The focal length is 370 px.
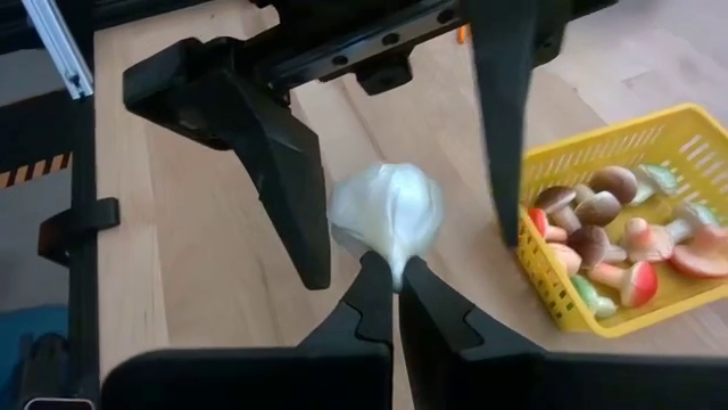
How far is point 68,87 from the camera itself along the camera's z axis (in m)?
0.356

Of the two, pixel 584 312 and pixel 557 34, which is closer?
pixel 557 34

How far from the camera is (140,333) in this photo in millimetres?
241

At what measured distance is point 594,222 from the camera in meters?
0.245

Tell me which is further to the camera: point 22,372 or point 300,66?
point 22,372

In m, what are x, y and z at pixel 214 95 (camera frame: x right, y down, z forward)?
(-0.050, -0.038, 0.122)

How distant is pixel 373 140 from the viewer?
1.030 ft

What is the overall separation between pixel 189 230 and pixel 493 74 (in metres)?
0.250

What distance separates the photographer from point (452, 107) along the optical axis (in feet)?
1.078

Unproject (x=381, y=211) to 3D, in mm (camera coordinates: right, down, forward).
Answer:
(5, 1, 108)

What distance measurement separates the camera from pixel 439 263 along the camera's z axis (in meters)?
0.256

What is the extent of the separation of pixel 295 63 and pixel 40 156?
1.759 metres

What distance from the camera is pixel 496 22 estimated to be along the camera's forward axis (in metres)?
0.099

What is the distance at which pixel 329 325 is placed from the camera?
6.5 cm

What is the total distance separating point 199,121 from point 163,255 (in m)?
0.178

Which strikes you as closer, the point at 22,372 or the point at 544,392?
the point at 544,392

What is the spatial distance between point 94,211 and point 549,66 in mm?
413

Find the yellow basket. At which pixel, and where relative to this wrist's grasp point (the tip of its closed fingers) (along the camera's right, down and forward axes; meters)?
[666, 137], offset (0.198, -0.068, 0.145)
